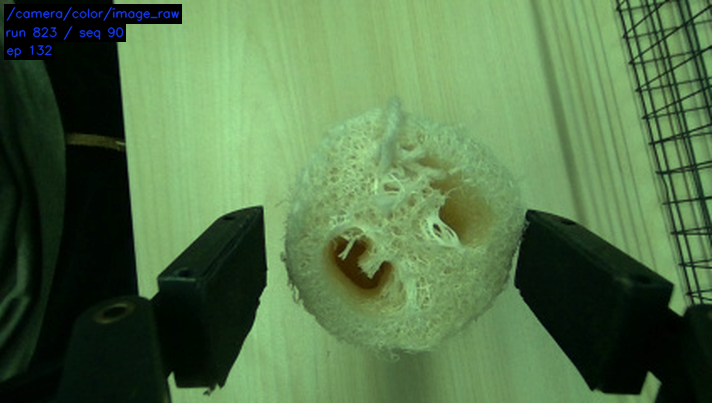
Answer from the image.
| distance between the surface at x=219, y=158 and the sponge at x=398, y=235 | 12.0 centimetres. |
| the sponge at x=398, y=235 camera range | 8.9 centimetres. |
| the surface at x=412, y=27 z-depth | 17.8 centimetres. |
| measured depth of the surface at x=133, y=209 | 17.6 centimetres. |
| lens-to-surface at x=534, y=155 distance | 16.8 centimetres. |
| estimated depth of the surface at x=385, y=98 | 17.5 centimetres. |
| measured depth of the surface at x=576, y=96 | 17.0 centimetres. |
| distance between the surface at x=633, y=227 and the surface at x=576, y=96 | 6.5 centimetres. |
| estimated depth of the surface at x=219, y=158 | 17.7 centimetres. |
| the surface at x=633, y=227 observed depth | 16.2 centimetres. |
